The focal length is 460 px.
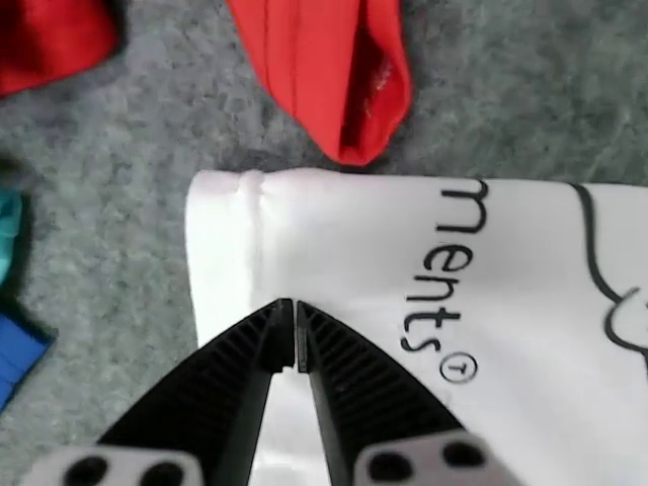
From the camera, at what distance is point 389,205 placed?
0.125 metres

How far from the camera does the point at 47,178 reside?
127 millimetres

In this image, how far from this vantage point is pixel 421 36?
112 mm

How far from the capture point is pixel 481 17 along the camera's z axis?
0.110 metres

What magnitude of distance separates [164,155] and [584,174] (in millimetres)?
114

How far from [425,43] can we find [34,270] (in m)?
0.127

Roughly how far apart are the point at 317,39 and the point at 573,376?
130 millimetres

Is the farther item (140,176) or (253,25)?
(140,176)

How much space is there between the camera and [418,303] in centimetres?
13.6

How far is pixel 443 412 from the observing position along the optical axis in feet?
0.283

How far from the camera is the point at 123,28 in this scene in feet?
0.369

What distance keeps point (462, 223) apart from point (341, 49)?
0.200 ft

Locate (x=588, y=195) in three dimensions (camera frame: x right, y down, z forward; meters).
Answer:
(0.075, -0.011, 0.126)

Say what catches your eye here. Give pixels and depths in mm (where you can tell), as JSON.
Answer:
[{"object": "white shirt", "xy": [354, 232]}, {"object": "red shirt", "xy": [324, 70], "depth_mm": 95}]

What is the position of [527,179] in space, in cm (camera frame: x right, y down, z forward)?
(5.9, -1.6, 12.6)

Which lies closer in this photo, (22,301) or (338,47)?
(338,47)

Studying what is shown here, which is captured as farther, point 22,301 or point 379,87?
point 22,301

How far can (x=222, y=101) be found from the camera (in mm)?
118
